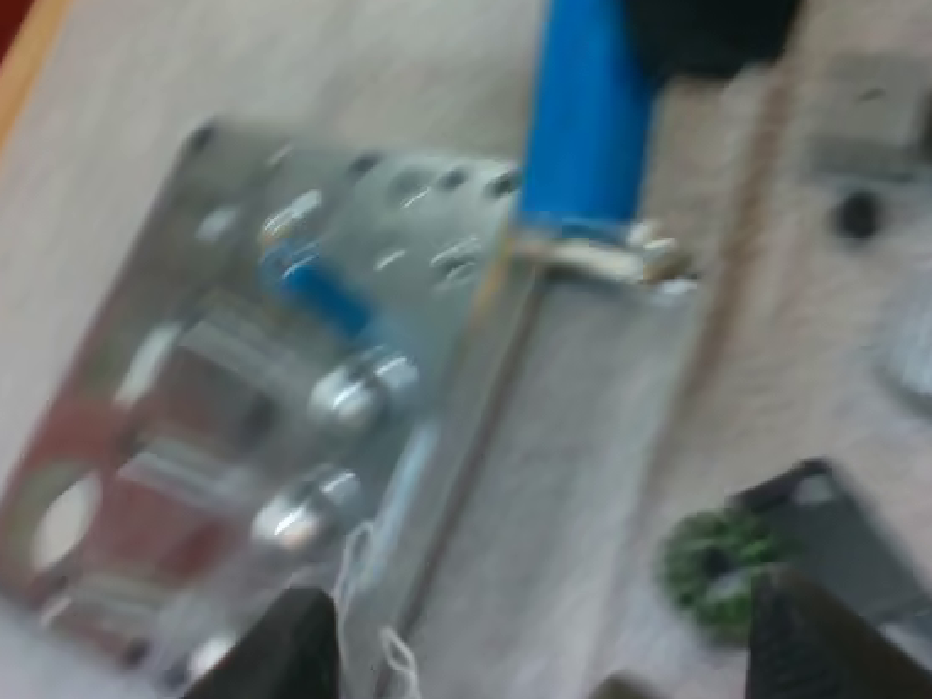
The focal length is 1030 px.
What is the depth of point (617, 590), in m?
0.370
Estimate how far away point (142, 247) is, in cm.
45.2
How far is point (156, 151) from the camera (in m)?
0.559
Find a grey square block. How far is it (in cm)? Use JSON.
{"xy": [877, 95], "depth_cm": 38.3}
